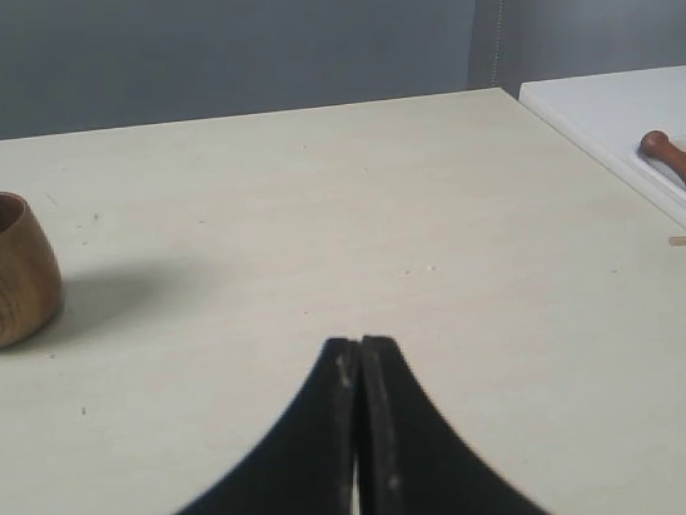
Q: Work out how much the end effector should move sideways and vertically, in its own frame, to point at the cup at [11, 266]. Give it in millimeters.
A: 193 millimeters to the left and 75 millimeters down.
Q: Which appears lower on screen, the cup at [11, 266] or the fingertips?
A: The fingertips.
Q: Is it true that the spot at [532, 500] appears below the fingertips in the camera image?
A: Yes.
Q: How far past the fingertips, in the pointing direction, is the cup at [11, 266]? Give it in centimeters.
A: Approx. 21.6 centimeters.
